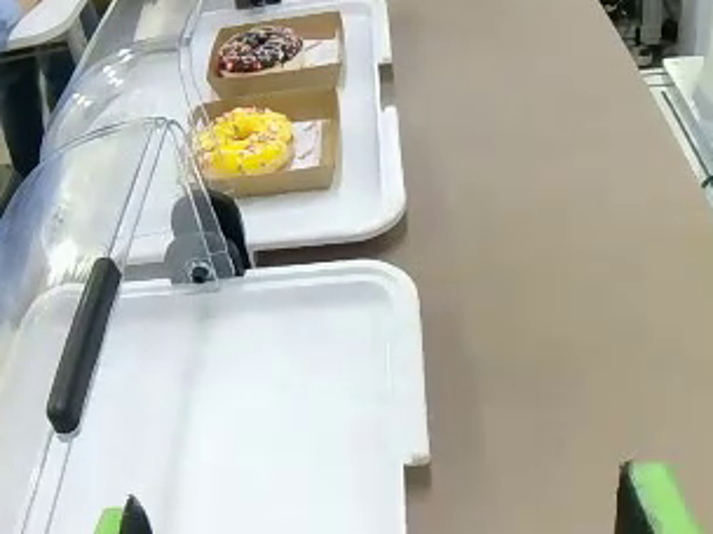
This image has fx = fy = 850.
(1) farther from camera: the spot at pixel (364, 450) or the spot at pixel (170, 233)?
Solution: The spot at pixel (170, 233).
(2) dist the spot at pixel (524, 345) to the spot at pixel (437, 490)? Roughly is fine.
Solution: 132 mm.
(3) Please compute the straight-line distance between the spot at pixel (613, 368) and the spot at pixel (170, 233). Roughly is fine.
Solution: 353 mm.
(4) What depth does the camera see the spot at pixel (437, 490) at? Roughly is fine.
Solution: 500 mm.
(5) What is the distance between the camera and the spot at pixel (87, 263)? Roughly is fine.
Solution: 417 mm.
(6) I need to know: is the spot at pixel (613, 368) nearer the camera than the spot at pixel (345, 36) is?
Solution: Yep.
